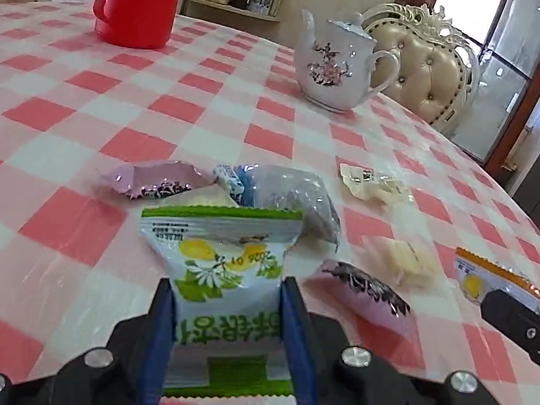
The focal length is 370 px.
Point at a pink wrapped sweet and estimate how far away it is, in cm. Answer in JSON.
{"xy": [151, 180], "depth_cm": 25.6}
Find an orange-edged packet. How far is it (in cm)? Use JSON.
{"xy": [495, 281], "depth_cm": 15.7}
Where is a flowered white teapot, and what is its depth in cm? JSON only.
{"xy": [335, 70], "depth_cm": 53.1}
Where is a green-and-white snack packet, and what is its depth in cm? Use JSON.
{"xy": [222, 278], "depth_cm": 12.3}
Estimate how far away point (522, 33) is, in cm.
120.3
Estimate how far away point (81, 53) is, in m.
0.483
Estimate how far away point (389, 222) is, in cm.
34.6
